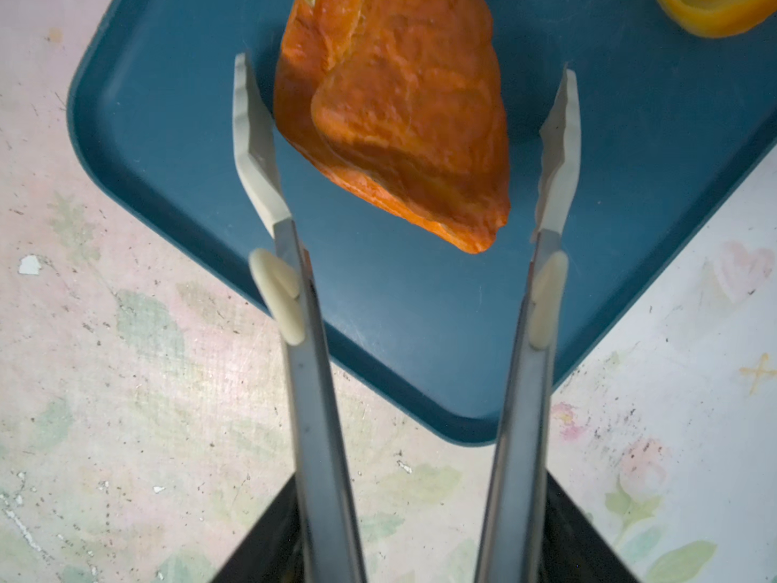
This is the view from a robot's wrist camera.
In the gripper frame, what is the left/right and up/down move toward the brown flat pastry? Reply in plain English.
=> It needs 4 millimetres left and 83 millimetres up.
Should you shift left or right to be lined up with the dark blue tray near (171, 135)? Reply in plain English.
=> The answer is left.
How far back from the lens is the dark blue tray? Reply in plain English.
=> Estimated at 174 millimetres.
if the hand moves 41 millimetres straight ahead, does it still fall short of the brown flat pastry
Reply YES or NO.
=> YES.
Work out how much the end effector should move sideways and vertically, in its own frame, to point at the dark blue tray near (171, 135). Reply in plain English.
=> The gripper should go 115 millimetres left and 66 millimetres up.
